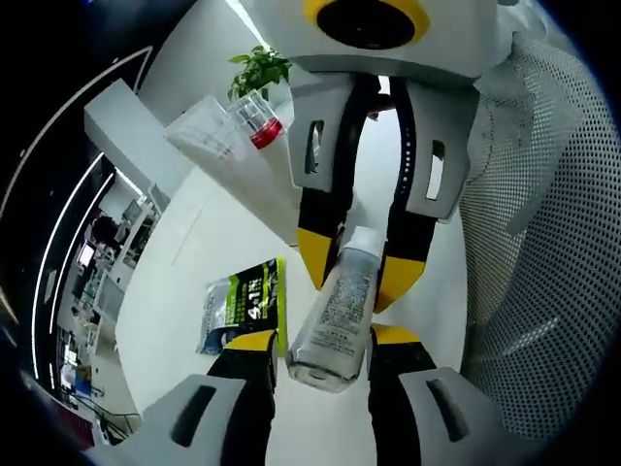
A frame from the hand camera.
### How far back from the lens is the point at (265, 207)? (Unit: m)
0.163 m

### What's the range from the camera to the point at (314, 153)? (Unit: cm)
9.8 cm

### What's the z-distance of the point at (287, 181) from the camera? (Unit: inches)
7.5 in

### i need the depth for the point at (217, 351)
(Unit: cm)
21.1 cm

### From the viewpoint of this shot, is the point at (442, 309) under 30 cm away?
Yes

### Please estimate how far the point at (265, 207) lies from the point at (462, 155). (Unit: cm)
14.2 cm

